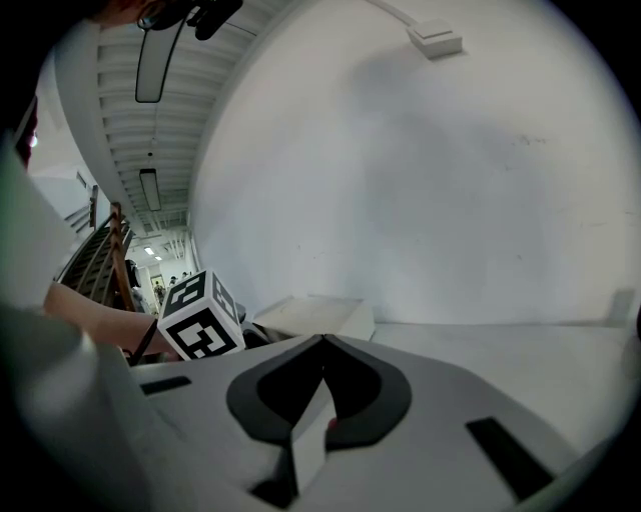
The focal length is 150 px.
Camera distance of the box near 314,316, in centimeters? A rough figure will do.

29 centimeters.

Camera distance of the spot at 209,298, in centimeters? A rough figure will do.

11 centimeters.

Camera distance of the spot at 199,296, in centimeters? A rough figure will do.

11 centimeters.

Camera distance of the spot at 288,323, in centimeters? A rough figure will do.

28 centimeters.

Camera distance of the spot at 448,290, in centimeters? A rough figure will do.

23 centimeters.

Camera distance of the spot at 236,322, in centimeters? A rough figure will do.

15 centimeters.

